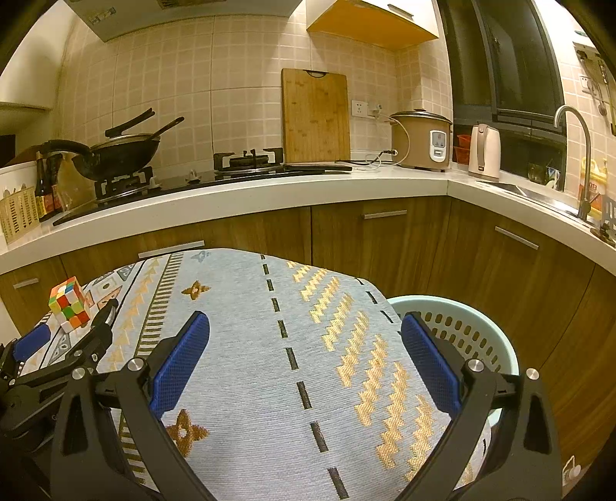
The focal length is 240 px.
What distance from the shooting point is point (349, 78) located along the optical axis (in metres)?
0.92

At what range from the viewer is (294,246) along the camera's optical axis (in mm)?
517

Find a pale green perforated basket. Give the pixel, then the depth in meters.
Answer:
(462, 332), 0.333 meters

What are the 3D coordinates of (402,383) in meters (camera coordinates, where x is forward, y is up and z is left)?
(0.168, -0.113, -0.082)

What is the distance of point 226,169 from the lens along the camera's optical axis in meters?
0.66

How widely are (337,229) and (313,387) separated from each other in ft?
1.34

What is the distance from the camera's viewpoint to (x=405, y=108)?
101.3 centimetres

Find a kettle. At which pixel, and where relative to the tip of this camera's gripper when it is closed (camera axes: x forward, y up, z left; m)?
(484, 152), offset (0.580, 0.440, -0.727)

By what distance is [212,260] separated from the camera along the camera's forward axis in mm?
368

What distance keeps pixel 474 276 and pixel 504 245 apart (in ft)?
0.48

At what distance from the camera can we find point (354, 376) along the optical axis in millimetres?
178

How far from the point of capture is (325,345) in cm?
21.1

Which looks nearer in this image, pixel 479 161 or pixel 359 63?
pixel 479 161

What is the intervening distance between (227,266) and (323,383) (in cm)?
24.1

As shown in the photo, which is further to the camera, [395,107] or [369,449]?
[395,107]

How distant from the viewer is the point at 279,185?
0.43m

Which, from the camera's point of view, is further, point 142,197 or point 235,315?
point 142,197

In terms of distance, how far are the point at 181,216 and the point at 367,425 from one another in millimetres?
417

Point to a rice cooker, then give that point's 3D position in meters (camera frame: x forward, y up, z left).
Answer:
(422, 141), at (0.747, 0.412, -0.432)

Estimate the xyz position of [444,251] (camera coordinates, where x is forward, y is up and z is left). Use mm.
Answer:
(684, -1, -449)

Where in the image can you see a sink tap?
(587,154)

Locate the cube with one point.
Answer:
(68, 303)
